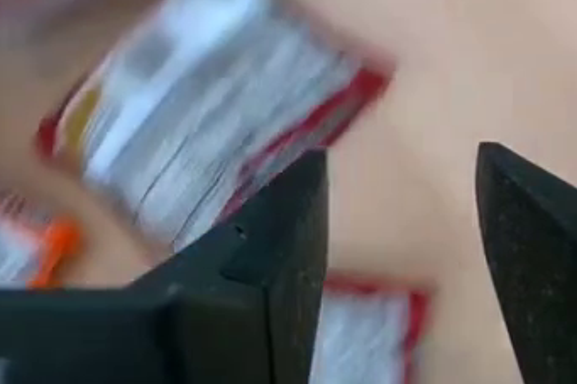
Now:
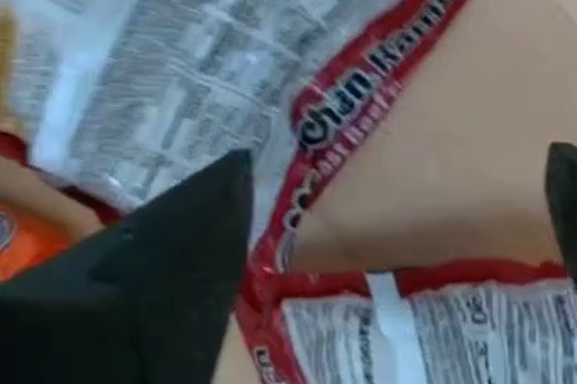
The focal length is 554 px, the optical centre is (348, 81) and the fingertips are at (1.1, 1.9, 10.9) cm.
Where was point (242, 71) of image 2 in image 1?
[213, 143]
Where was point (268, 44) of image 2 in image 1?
[231, 128]
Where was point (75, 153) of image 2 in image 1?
[111, 169]
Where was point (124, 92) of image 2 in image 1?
[147, 140]
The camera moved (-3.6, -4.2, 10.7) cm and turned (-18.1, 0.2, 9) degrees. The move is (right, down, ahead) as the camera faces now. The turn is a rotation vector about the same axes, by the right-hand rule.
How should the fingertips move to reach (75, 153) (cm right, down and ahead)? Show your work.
Same point in image 1: (111, 169)
Lens distortion: small
Without the rotation = (111, 169) rotated by (18.1, -0.2, -9) degrees = (114, 29)
Disparity in y = 29 - 153 = -124 px
Pixels from centre = 29 - 81 = -52 px
Depth = (focal length * move down - pixels from centre * move ahead) / disparity = (554 * (-4.2) - (-52) * 10.7) / (-124) = (-2326.8 - (-556.4)) / (-124) = -1770.4 / (-124) = 14.3 cm
Right of the camera = (x - centre x) * depth / focal length = (75 - 348) * 14.3 / 554 = -7.0 cm
Down from the camera = (y - centre y) * depth / focal length = (153 - 81) * 14.3 / 554 = 1.9 cm
From the fingertips = (right, down, depth) - fingertips = (-7.0, 1.9, 14.3) - (1.1, 1.9, 10.9) = (-8.1, 0.0, 3.4) cm
If I closed now, would that point be between the fingertips? no
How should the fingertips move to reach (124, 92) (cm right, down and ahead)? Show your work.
Same point in image 1: (147, 140)
Lens distortion: small
Without the rotation = (147, 140) rotated by (18.1, -0.2, -9) degrees = (141, -5)
Disparity in y = -5 - 92 = -97 px
Pixels from centre = -5 - 81 = -86 px
Depth = (focal length * move down - pixels from centre * move ahead) / disparity = (554 * (-4.2) - (-86) * 10.7) / (-97) = (-2326.8 - (-920.2)) / (-97) = -1406.6 / (-97) = 14.5 cm
Right of the camera = (x - centre x) * depth / focal length = (124 - 348) * 14.5 / 554 = -5.9 cm
Down from the camera = (y - centre y) * depth / focal length = (92 - 81) * 14.5 / 554 = 0.3 cm
From the fingertips = (right, down, depth) - fingertips = (-5.9, 0.3, 14.5) - (1.1, 1.9, 10.9) = (-7.0, -1.6, 3.6) cm
If I closed now, would that point be between the fingertips? no
